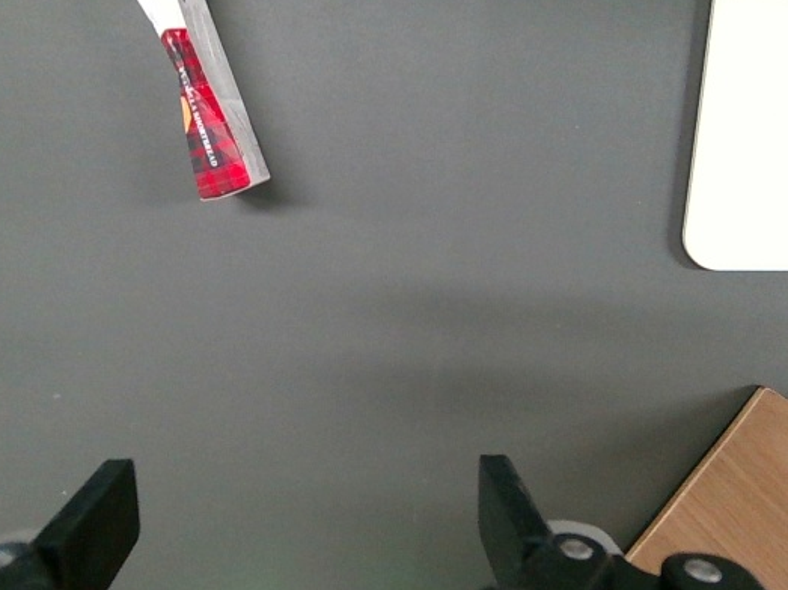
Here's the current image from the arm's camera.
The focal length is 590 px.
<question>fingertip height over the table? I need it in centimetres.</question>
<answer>39.2 cm</answer>
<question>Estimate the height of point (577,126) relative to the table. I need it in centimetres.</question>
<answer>0.0 cm</answer>
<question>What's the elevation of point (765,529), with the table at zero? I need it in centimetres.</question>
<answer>10.3 cm</answer>
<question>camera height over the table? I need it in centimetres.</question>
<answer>53.8 cm</answer>
